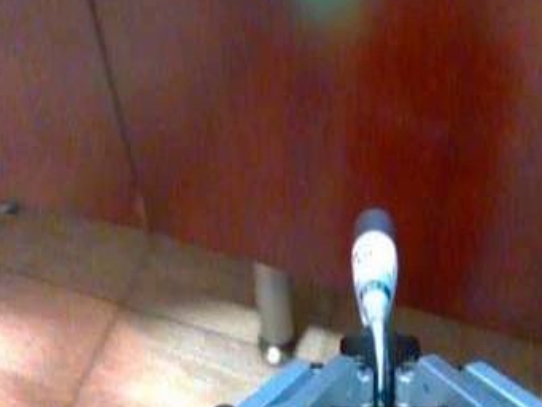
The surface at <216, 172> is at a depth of 0.519 meters.
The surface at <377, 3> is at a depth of 0.366 meters.
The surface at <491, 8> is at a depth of 0.337 meters.
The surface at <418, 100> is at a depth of 0.396 meters.
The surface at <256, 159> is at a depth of 0.493 meters.
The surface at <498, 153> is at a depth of 0.395 meters.
